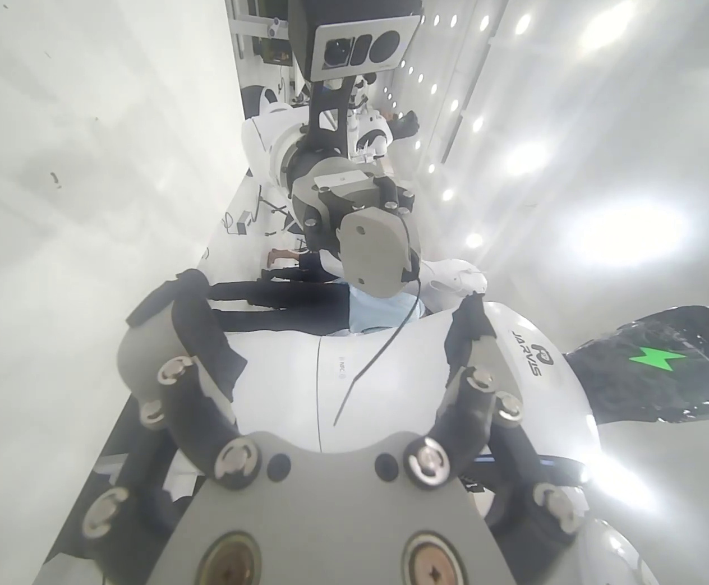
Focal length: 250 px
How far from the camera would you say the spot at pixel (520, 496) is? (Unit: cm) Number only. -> 6.4
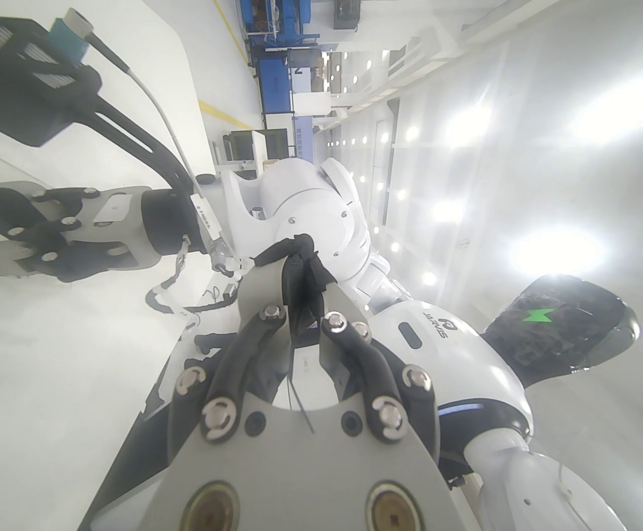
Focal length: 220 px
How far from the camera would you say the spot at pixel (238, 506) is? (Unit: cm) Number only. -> 4.6
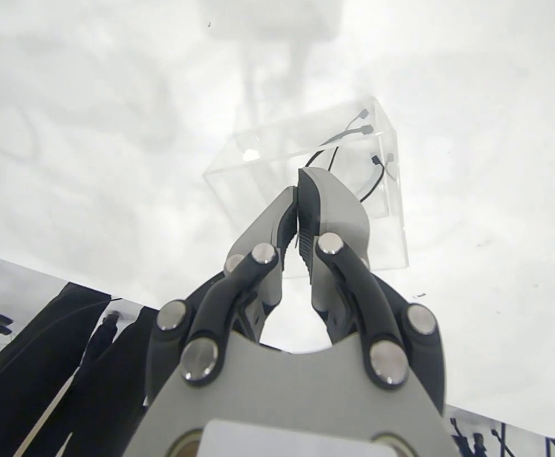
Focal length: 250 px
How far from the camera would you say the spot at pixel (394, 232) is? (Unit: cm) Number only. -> 18.4
